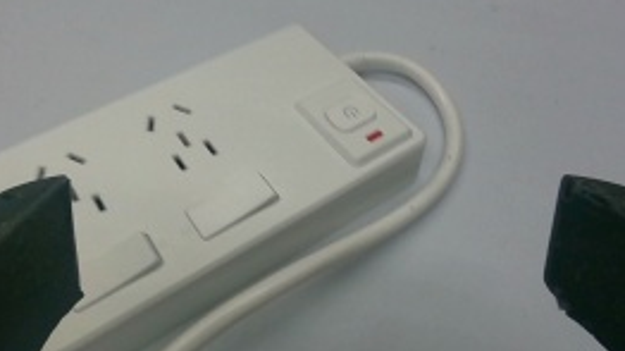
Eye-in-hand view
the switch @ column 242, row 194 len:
3 centimetres
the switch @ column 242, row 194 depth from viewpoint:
18 centimetres
